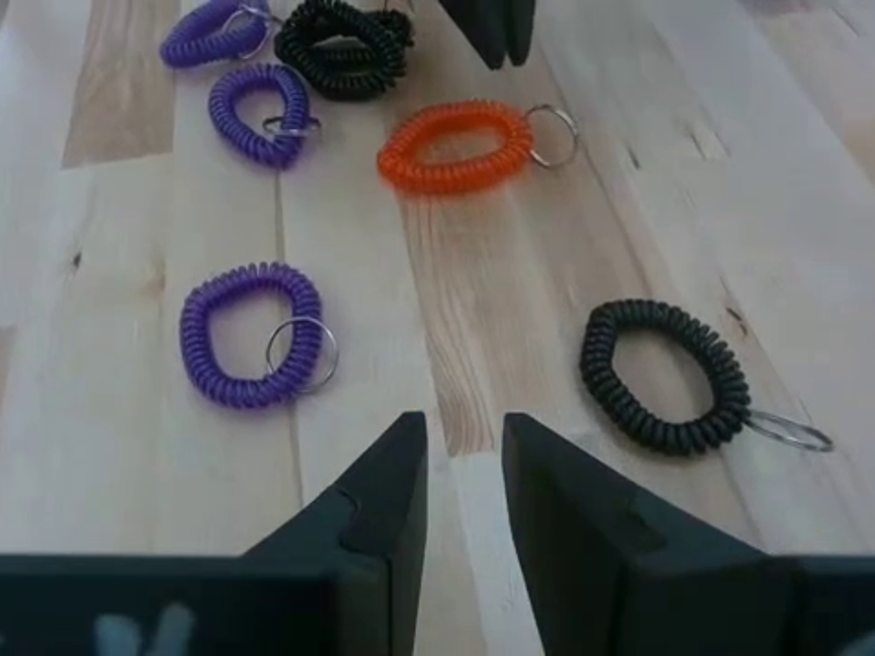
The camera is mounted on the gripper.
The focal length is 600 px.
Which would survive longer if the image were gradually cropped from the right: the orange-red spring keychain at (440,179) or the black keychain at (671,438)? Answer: the orange-red spring keychain
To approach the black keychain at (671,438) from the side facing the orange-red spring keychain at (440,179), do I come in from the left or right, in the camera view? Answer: left
